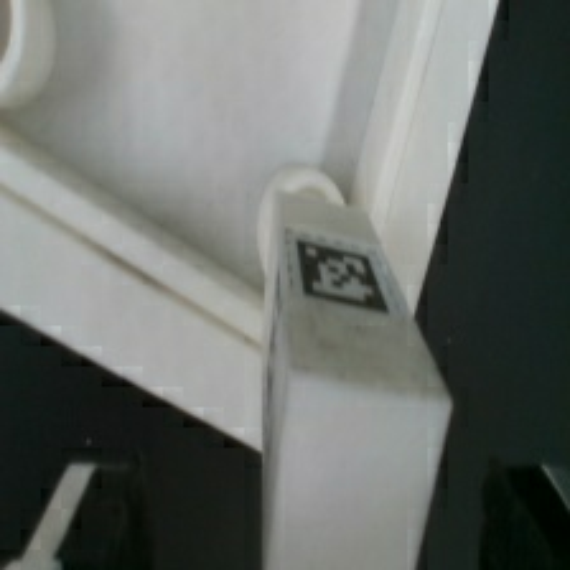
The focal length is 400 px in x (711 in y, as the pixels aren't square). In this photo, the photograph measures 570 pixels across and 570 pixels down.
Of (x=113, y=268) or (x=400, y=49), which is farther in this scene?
(x=400, y=49)

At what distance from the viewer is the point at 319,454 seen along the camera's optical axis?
0.073m

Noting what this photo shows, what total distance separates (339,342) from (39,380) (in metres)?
0.137

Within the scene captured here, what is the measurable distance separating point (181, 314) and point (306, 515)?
7.8 centimetres

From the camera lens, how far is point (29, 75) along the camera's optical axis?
13.1cm

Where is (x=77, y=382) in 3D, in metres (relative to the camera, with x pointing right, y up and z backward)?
(-0.085, -0.023, -0.163)

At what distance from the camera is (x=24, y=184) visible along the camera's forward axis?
0.125m

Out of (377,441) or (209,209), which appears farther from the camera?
(209,209)

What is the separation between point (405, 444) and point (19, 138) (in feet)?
0.458

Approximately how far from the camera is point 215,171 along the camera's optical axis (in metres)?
0.160

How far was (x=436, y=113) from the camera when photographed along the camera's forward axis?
14.9 cm

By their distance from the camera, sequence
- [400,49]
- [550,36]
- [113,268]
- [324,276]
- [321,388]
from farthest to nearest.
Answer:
[550,36]
[400,49]
[113,268]
[324,276]
[321,388]

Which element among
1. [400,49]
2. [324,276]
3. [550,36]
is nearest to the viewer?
[324,276]

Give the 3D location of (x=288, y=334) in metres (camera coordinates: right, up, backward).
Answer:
(0.000, -0.006, -0.077)

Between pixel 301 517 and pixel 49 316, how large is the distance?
99 millimetres

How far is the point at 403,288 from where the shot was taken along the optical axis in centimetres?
15.4

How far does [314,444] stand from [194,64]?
111mm

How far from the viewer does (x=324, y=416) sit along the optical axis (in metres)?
0.072

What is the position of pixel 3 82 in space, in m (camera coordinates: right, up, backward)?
(-0.086, 0.034, -0.121)

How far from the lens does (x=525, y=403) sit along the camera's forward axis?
20.9 centimetres

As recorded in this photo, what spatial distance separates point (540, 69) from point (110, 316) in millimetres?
196

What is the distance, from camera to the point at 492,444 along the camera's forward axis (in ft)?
0.682

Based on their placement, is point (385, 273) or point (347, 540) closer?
point (347, 540)
